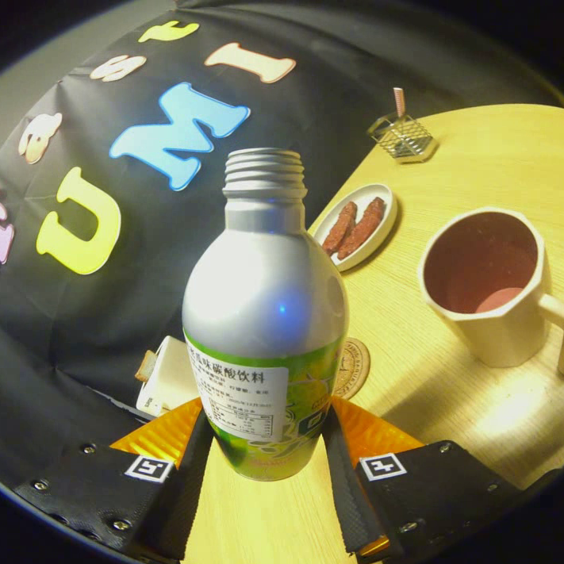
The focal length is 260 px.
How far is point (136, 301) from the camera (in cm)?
64.4
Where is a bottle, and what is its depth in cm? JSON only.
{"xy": [266, 308], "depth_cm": 7.5}
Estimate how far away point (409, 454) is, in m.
0.066
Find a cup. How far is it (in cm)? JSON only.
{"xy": [485, 268], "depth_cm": 15.1}
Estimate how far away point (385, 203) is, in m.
0.404
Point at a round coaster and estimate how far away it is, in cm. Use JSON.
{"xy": [354, 367], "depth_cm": 27.7}
